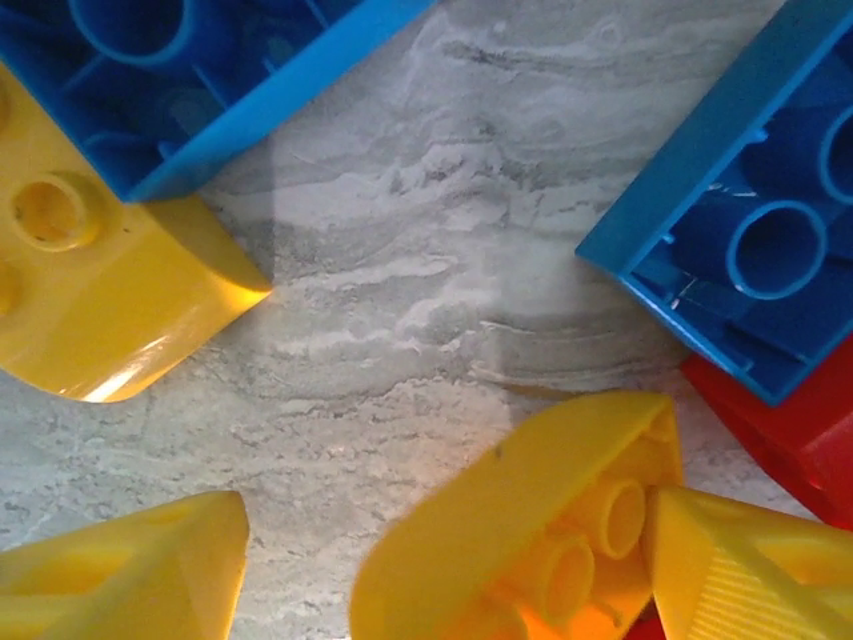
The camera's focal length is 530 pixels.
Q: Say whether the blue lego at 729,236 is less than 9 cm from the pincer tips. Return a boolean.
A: True
